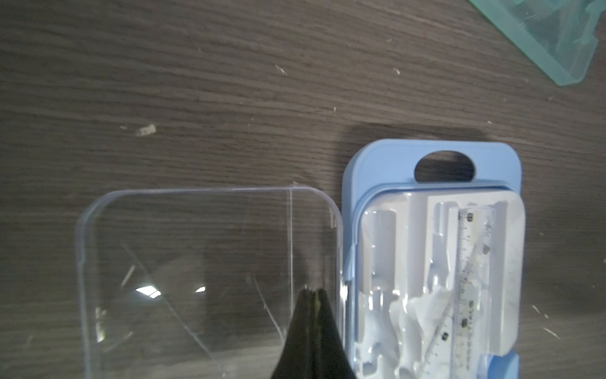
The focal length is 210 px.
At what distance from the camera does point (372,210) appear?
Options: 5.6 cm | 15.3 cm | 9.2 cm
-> 9.2 cm
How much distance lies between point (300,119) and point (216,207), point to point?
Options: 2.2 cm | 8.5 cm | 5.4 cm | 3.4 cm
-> 5.4 cm
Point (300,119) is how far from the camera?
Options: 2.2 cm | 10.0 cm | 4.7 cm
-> 10.0 cm
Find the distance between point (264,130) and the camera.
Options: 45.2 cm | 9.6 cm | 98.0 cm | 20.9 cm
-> 9.6 cm
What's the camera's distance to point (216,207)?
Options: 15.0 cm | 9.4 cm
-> 9.4 cm
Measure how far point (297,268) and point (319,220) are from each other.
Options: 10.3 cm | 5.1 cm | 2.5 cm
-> 2.5 cm
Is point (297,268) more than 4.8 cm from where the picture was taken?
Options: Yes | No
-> Yes
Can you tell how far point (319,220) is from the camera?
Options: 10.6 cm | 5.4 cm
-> 10.6 cm
